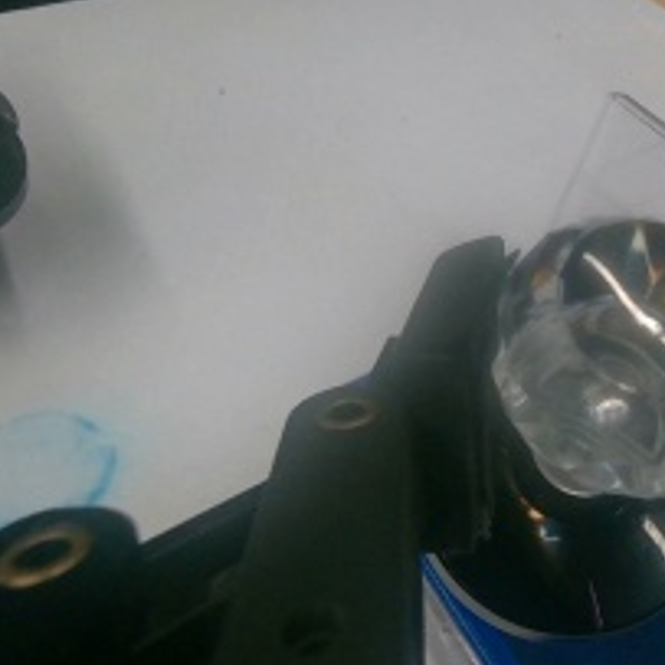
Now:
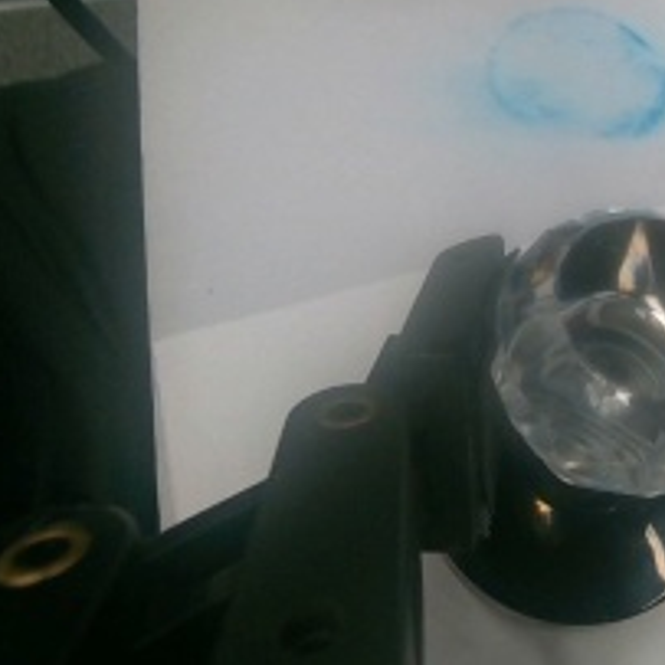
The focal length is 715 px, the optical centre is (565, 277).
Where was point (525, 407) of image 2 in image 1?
moved
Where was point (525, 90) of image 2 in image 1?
out of view
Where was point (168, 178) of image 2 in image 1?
out of view
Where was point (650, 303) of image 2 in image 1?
moved
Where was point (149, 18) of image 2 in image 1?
out of view
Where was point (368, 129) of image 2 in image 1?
out of view
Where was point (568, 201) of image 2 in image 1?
out of view
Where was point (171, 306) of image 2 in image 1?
out of view
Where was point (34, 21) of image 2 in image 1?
out of view
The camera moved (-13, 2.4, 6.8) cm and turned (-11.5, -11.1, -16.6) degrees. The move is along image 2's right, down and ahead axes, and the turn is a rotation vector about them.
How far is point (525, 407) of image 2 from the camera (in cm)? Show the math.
Same point in image 1: it moved, so can't triangulate
Depth by eye ≈ 8.6 cm
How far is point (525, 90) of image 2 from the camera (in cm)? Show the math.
Same point in image 1: out of view, so can't triangulate
Depth by eye ≈ 18.2 cm
